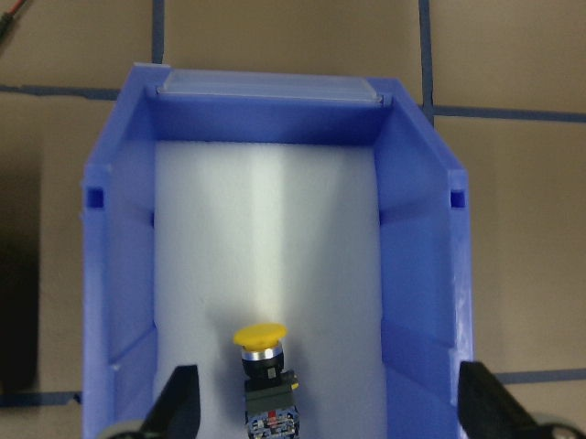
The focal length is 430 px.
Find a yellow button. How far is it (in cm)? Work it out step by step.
Position in the image: (257, 337)
Edge pixels: (233, 337), (283, 337)
Span in pixels = 283 − 233 = 50 px
True span ≈ 3.4 cm
Distance from the camera = focal length × true span ÷ span in pixels = 430 × 3.4 ÷ 50 = 29.2 cm
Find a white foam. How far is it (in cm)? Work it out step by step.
Position in the image: (267, 228)
Edge pixels: (155, 290), (380, 290)
Span in pixels = 380 − 155 = 225 px
True span ≈ 17.0 cm
Distance from the camera = focal length × true span ÷ span in pixels = 430 × 17.0 ÷ 225 = 32.5 cm
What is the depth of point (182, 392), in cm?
12.6
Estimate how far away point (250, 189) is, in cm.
32.8
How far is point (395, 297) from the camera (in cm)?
31.1
